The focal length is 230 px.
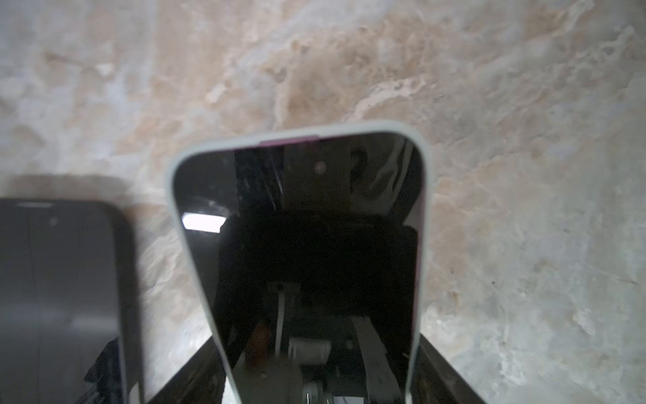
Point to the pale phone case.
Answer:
[367,128]

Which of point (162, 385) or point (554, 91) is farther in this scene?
point (162, 385)

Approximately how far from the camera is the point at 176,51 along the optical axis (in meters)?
0.108

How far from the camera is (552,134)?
0.106 m

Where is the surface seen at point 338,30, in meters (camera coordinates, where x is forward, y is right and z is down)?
(0.105, 0.013, -0.081)

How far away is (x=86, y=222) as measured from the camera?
10.6cm

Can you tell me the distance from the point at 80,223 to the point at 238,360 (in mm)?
98

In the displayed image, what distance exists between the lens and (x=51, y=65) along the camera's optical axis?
0.360ft

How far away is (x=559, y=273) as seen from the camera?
0.112 m

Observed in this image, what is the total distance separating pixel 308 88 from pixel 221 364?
115 mm

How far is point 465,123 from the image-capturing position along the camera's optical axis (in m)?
0.107

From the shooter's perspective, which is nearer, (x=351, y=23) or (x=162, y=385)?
(x=351, y=23)

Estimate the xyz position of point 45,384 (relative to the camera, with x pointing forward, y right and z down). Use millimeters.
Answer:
(118, -140, 81)

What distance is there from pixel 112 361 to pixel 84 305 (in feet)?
0.099

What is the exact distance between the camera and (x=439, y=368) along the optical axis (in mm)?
72

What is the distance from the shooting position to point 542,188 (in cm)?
10.8

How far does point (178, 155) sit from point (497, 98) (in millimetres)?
154

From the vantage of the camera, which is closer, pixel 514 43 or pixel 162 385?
pixel 514 43
